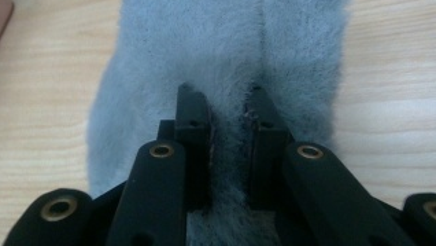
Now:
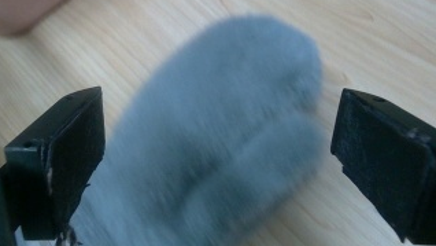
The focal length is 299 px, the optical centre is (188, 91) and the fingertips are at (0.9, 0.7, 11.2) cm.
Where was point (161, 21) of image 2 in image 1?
[52, 84]
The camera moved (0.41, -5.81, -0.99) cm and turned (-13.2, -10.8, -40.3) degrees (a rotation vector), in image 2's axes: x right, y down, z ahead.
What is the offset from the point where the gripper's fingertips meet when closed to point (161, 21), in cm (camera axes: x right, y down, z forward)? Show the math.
In image 1: (52, 84)
Lens distortion: small
With the camera's turn undone = (52, 84) rotated by (13.2, 10.8, 40.3) degrees = (165, -48)
Parallax in y = -48 - 21 = -69 px
Pixels from centre = -48 - 91 = -139 px
Depth = (focal length × move down - pixels from centre × move ahead) / parallax = (299 × (-5.81) - (-139) × (-0.99)) / (-69) = (-1737.19 - 137.61) / (-69) = -1874.8 / (-69) = 27.2 cm
Right of the camera = (x - centre x) × depth / focal length = (161 - 188) × 27.2 / 299 = -2.5 cm
Down from the camera = (y - centre y) × depth / focal length = (21 - 91) × 27.2 / 299 = -6.4 cm
From the fingertips = (right, down, depth) - fingertips = (-2.5, -6.4, 27.2) - (0.9, 0.7, 11.2) = (-3.4, -7.1, 16.0) cm
Is that point where the fingertips would close? no
